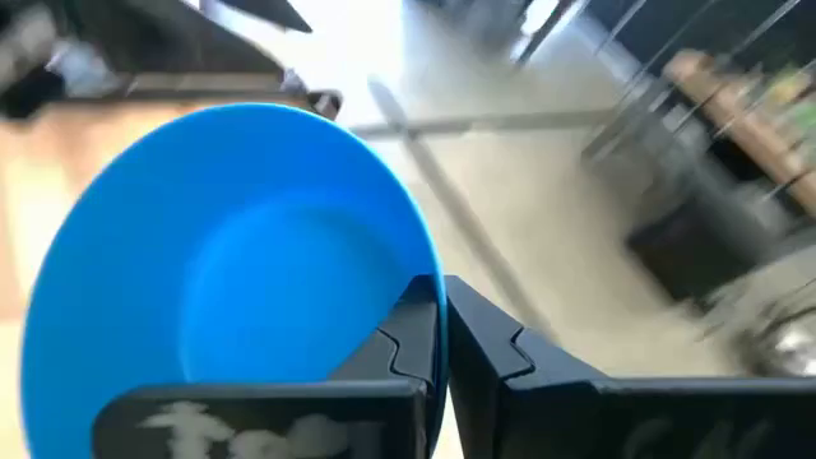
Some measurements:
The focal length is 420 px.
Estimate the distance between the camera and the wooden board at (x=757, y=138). 91.9 in.
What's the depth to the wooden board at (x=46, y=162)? 18.8 in.
